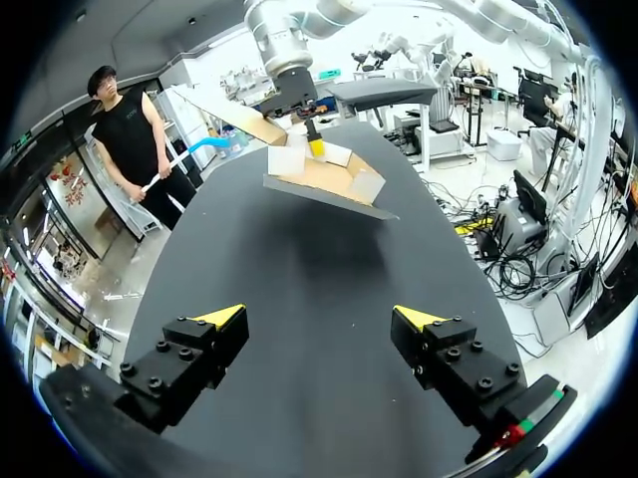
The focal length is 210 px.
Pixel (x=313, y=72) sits 3468 mm from the camera.
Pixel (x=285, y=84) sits 315 mm from the camera.
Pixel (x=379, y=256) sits 285 mm from the camera.
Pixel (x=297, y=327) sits 245 mm from the camera.
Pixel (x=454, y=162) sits 1633 mm from the camera.
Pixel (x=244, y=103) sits 3593 mm from the camera.
